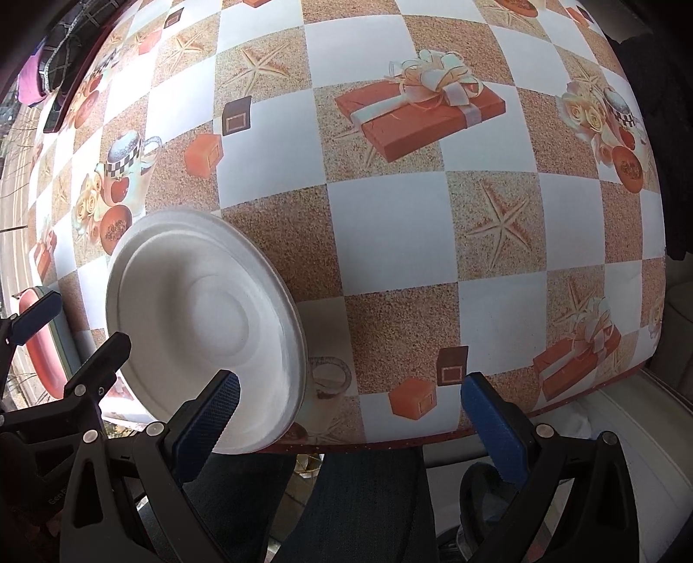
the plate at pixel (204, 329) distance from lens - 16.8cm.
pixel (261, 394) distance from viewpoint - 15.5cm.
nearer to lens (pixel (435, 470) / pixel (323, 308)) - Pixel (323, 308).
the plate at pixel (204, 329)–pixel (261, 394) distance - 6.2cm.
